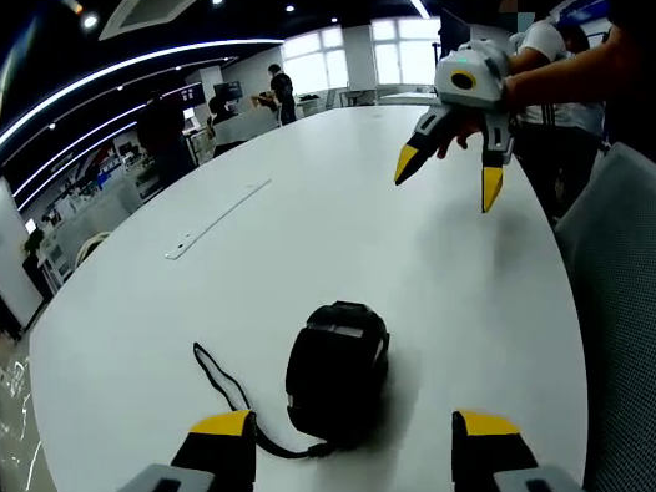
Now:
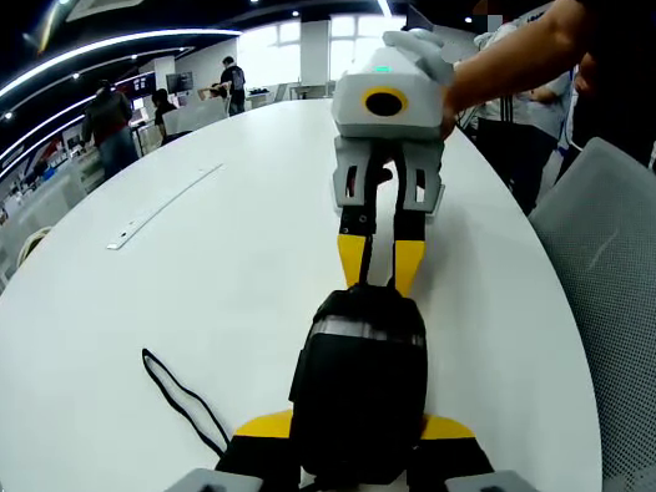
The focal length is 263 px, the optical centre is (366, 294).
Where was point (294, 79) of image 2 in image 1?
[343, 84]
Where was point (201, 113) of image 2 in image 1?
[253, 122]
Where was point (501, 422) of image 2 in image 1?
hidden
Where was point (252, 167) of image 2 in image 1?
[298, 182]
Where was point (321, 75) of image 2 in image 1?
[369, 79]
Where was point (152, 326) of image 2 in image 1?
[205, 323]
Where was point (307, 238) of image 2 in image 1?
[339, 252]
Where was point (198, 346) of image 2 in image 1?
[241, 341]
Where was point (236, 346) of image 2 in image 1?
[270, 342]
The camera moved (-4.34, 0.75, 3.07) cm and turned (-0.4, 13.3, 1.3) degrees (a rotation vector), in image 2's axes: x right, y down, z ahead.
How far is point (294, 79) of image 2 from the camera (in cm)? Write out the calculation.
In image 1: (343, 84)
Lens distortion: too large to triangulate
Depth by eye ≈ 399.7 cm
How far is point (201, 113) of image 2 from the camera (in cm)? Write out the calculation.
In image 1: (253, 122)
Lens distortion: too large to triangulate
Depth by eye ≈ 125.0 cm
